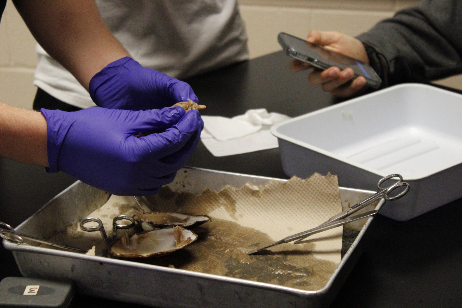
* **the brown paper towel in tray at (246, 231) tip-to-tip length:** 28.0 centimetres
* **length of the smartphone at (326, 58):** 14.6 centimetres
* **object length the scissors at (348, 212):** 15.6 centimetres
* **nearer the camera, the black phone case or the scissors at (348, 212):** The scissors
